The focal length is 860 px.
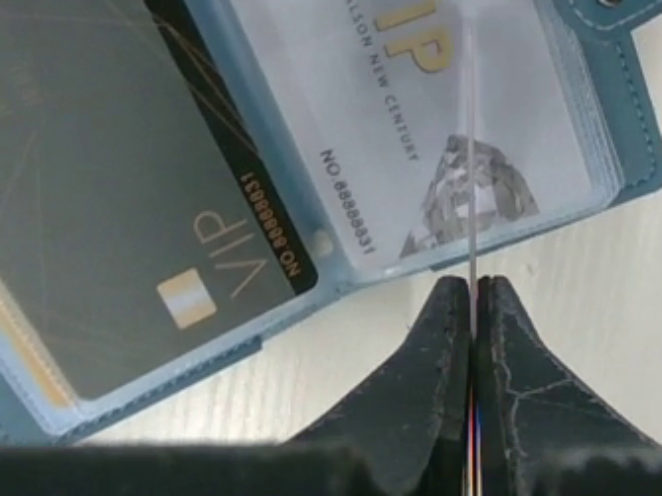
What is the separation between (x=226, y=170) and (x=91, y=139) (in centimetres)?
2.6

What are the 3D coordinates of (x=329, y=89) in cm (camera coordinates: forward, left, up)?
(18.1, 0.0, 3.3)

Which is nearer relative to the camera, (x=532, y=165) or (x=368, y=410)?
(x=368, y=410)

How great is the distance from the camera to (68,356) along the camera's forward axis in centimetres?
18.3

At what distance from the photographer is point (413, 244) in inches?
7.38

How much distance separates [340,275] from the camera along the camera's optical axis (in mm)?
194

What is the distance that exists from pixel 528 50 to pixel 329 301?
0.07 m

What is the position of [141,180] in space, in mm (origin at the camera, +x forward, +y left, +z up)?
(176, 36, 14)

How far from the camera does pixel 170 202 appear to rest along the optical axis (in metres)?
0.18

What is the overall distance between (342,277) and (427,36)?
2.30 inches

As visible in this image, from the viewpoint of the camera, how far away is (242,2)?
0.17 metres

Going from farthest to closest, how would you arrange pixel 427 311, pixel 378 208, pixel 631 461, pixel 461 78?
1. pixel 378 208
2. pixel 461 78
3. pixel 427 311
4. pixel 631 461

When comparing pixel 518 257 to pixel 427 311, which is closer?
pixel 427 311

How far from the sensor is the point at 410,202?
0.594 ft

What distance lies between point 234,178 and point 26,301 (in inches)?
1.80

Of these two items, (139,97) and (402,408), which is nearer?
(402,408)

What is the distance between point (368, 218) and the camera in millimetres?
187

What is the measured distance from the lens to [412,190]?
0.18m

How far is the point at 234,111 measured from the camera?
177mm

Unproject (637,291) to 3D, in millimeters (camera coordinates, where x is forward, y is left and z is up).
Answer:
(222, -83, -12)

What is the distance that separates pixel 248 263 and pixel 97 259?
0.095 ft

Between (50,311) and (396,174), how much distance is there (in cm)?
7.3

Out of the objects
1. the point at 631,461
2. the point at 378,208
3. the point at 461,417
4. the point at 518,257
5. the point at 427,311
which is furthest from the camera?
the point at 518,257
